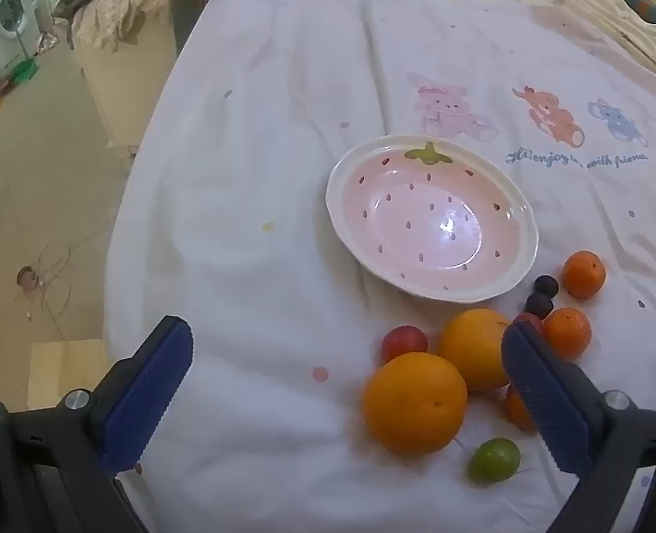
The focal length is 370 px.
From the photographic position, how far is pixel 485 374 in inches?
8.40

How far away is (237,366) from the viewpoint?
230 mm

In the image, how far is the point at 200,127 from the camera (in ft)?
1.143

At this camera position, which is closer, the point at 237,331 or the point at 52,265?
the point at 237,331

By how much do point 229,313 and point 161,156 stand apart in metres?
0.205

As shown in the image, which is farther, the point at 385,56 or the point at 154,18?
the point at 154,18

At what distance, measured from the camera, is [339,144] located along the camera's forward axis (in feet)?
1.213

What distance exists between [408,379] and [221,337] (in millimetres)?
124

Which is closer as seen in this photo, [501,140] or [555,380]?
[555,380]

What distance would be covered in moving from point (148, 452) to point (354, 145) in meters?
0.341

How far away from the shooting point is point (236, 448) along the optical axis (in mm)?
202

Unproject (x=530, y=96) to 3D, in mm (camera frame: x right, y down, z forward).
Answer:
(316, -256, 460)

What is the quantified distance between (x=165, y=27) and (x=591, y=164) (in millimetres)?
850

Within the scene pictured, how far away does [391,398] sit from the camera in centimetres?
19.7

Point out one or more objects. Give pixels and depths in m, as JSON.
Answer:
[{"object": "green grape", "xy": [493, 460], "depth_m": 0.183}, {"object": "pink strawberry-pattern plate", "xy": [517, 222], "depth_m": 0.318}, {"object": "red plum", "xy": [405, 341], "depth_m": 0.242}]

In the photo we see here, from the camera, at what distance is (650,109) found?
46.5 centimetres

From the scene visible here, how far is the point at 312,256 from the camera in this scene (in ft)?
0.929

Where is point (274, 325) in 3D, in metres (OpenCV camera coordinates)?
(-0.037, 0.041, 0.248)
